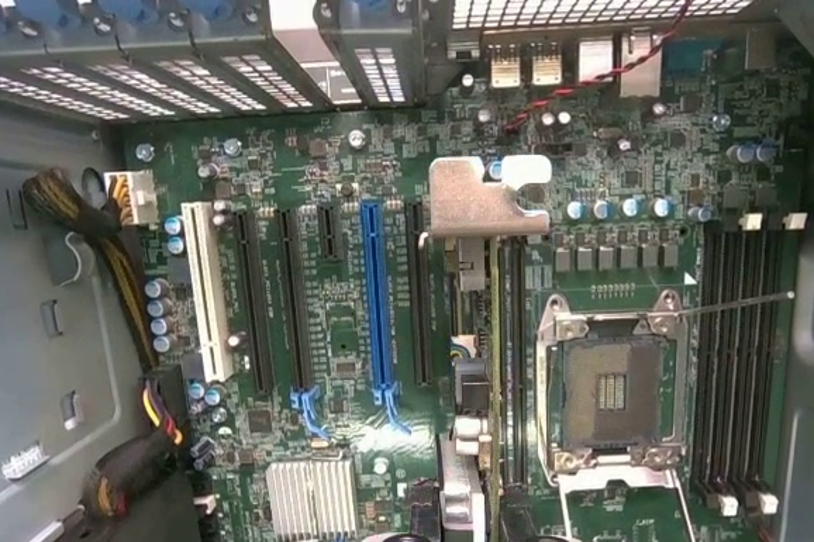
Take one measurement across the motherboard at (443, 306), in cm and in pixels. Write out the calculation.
Actual size: about 31.5 cm
Edges: (154, 301), (789, 312)
Apparent size = sqrt((789 - 154)^2 + (312 - 301)^2) = 635 px
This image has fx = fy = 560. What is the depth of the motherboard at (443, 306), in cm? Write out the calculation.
Distance = focal length * actual size / apparent size = 560 * 31.5 / 635 = 27.8 cm
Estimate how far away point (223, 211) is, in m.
0.259
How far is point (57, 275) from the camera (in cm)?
22.1
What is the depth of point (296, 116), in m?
0.258
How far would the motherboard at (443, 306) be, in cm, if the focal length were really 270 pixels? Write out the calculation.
Distance = focal length * actual size / apparent size = 270 * 31.5 / 635 = 13.4 cm
